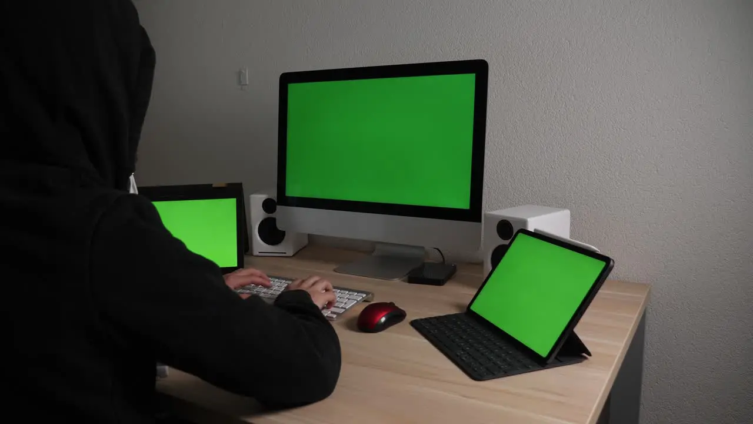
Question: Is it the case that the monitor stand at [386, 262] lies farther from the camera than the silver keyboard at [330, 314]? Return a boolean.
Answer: true

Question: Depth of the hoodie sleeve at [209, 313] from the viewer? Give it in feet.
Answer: The camera is 3.6 ft from the hoodie sleeve at [209, 313].

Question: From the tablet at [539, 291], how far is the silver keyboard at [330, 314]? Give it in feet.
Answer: Around 1.3 ft, point to point.

